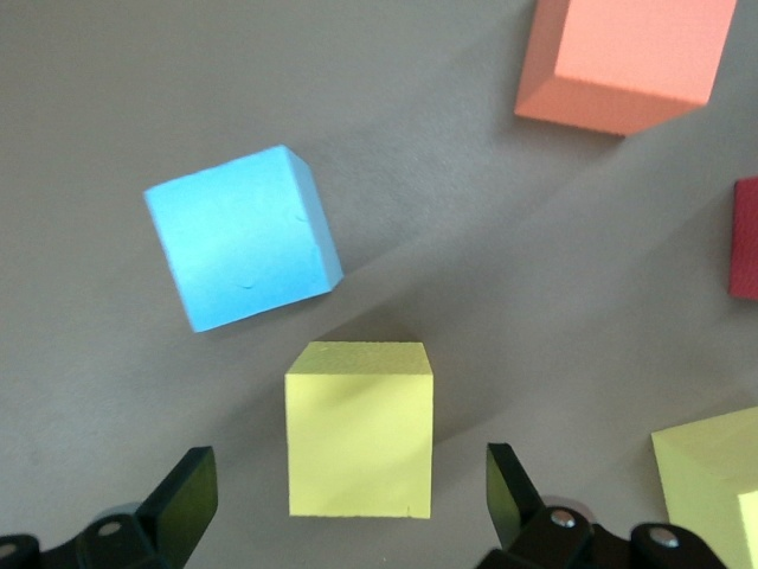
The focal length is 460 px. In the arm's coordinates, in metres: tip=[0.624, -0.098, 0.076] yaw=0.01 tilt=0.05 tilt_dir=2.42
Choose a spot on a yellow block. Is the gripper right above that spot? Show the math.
Yellow block: pixel (358, 428)
Going straight down, the gripper lands at: (357, 426)
Gap right in the picture: about 0.001 m
Gap up in the picture: about -0.001 m
Picture right, in the arm's axes = (cos(yaw), sin(yaw)) = (cos(0.01), sin(0.01)) = (1.000, 0.010)
Picture up, in the arm's axes = (-sin(yaw), cos(yaw)) = (-0.010, 1.000)
Move = gap right * picture right + gap up * picture up = 0.001 * (1.000, 0.010) + (-0.001) * (-0.010, 1.000) = (0.001, -0.001) m
New position = tip + move = (0.624, -0.098) + (0.001, -0.001) = (0.625, -0.099) m
Length of the move = sqrt(0.001^2 + (-0.001)^2) = 0.001 m
Lined up (within 0.02 m)? 0.001 < 0.02, so yes
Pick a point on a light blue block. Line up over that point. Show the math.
Light blue block: pixel (243, 237)
Going straight down, the gripper lands at: (357, 426)
Gap right in the picture: about -0.044 m
Gap up in the picture: about 0.077 m
Picture right, in the arm's axes = (cos(yaw), sin(yaw)) = (cos(0.01), sin(0.01)) = (1.000, 0.010)
Picture up, in the arm's axes = (-sin(yaw), cos(yaw)) = (-0.010, 1.000)
Move = gap right * picture right + gap up * picture up = -0.044 * (1.000, 0.010) + 0.077 * (-0.010, 1.000) = (-0.045, 0.077) m
New position = tip + move = (0.624, -0.098) + (-0.045, 0.077) = (0.579, -0.021) m
Length of the move = sqrt((-0.045)^2 + 0.077^2) = 0.089 m
Lined up before the move (within 0.02 m)? 0.089 >= 0.02, so no
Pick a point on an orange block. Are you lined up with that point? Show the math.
Orange block: pixel (628, 61)
Going straight down, the gripper lands at: (357, 426)
Gap right in the picture: about 0.104 m
Gap up in the picture: about 0.142 m
Picture right, in the arm's axes = (cos(yaw), sin(yaw)) = (cos(0.01), sin(0.01)) = (1.000, 0.010)
Picture up, in the arm's axes = (-sin(yaw), cos(yaw)) = (-0.010, 1.000)
Move = gap right * picture right + gap up * picture up = 0.104 * (1.000, 0.010) + 0.142 * (-0.010, 1.000) = (0.103, 0.143) m
New position = tip + move = (0.624, -0.098) + (0.103, 0.143) = (0.727, 0.045) m
Length of the move = sqrt(0.103^2 + 0.143^2) = 0.176 m
Lined up (within 0.02 m)? 0.176 >= 0.02, so no
